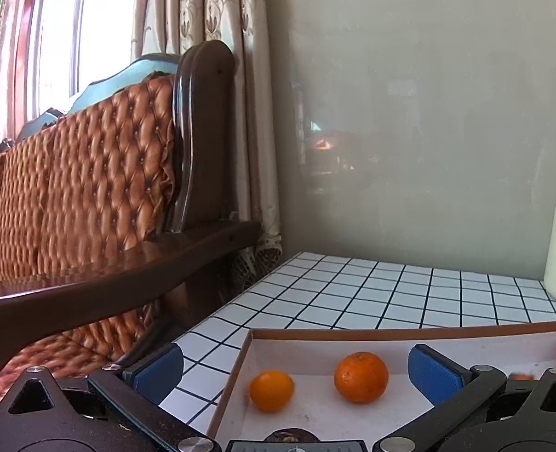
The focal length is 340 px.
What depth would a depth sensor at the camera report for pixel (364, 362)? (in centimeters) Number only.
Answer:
24.2
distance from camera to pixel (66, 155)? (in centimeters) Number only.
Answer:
71.5
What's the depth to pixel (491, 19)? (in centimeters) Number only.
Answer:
42.8
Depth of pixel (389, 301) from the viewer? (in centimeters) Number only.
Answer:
42.3
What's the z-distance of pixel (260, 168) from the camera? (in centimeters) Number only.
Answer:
64.2
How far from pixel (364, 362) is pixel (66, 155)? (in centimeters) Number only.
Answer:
80.1
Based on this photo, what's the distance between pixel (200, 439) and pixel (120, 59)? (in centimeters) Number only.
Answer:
123.6
